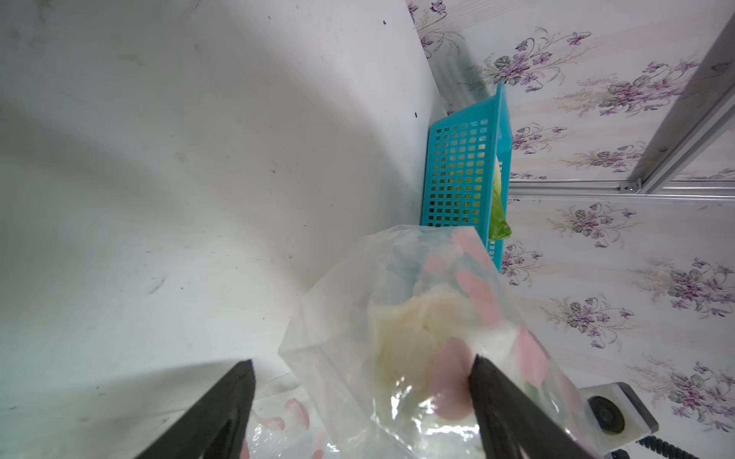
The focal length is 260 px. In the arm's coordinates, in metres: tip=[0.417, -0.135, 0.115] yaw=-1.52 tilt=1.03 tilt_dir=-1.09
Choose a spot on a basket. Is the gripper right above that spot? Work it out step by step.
Basket: at (471, 140)
Spot straight below the gripper: (363, 371)
Offset right in the image: about 0.321 m
Offset up in the image: about 0.135 m
Image right, in the arm's axes = (cos(yaw), sin(yaw)) = (cos(-1.52), sin(-1.52)) = (0.051, -0.999)
Image up, in the arm's axes = (-sin(yaw), cos(yaw)) = (0.999, 0.051)
Move = offset right * image right + offset up * image up = 0.321 * (0.051, -0.999) + 0.135 * (0.999, 0.051) = (0.151, -0.314) m
New position = tip + move = (0.417, -0.135) + (0.151, -0.314) = (0.568, -0.449) m
Distance to move = sqrt(0.151^2 + (-0.314)^2) = 0.348 m
Lined up (within 0.02 m)? 0.348 >= 0.02, so no
